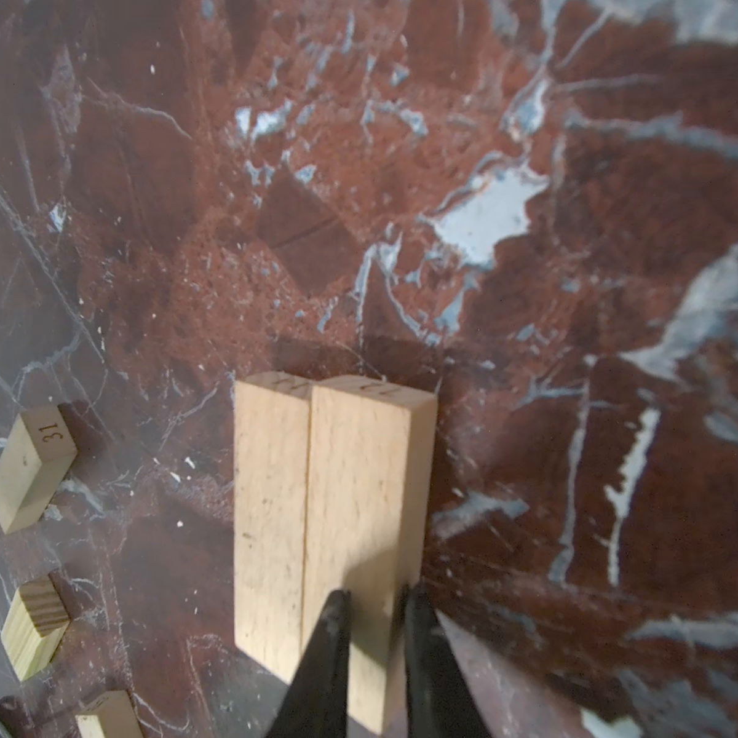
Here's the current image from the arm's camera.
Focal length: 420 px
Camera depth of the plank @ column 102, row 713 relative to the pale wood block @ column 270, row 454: farther.
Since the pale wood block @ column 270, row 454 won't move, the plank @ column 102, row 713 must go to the right in the image to meet it.
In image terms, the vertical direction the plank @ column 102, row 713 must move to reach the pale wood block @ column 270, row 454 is up.
